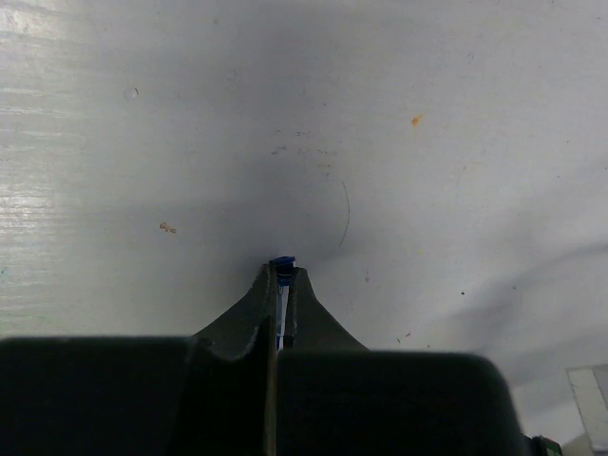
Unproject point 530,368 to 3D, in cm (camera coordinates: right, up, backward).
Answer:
(18.0, -10.9, -29.0)

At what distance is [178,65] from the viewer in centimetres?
11.3

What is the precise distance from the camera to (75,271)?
0.415ft

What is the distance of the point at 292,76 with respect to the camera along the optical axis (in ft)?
0.419

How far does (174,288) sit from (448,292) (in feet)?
0.488

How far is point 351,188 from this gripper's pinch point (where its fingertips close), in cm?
4.5

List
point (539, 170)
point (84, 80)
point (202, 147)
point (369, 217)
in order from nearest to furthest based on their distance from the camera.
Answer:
point (84, 80), point (202, 147), point (369, 217), point (539, 170)

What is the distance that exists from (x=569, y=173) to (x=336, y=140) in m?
0.152

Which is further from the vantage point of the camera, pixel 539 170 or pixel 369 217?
pixel 539 170

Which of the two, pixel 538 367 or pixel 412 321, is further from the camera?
pixel 538 367

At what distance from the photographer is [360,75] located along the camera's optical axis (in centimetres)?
13.7

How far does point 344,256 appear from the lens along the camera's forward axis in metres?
0.170

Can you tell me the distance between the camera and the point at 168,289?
0.468 ft

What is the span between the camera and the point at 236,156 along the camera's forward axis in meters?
0.132

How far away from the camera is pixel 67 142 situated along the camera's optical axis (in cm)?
11.0

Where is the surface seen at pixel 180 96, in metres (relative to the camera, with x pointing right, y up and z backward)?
(-0.039, 0.042, -0.117)

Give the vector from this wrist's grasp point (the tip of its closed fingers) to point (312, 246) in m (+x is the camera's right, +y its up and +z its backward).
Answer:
(0.010, 0.011, -0.011)

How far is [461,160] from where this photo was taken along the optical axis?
0.567 ft

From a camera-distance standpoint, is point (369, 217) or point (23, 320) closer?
point (23, 320)

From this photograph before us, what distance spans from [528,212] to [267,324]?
185 mm

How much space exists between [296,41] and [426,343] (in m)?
0.180

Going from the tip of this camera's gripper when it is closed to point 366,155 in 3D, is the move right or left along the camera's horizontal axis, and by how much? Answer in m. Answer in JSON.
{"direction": "right", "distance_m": 0.032}

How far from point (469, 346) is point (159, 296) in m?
0.198

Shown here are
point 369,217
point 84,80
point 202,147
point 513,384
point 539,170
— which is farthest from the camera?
point 513,384

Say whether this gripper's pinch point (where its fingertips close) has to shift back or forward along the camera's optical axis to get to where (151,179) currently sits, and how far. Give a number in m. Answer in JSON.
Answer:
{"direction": "back", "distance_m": 0.025}

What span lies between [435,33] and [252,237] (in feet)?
0.348

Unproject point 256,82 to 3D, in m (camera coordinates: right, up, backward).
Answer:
(-0.015, 0.050, -0.124)
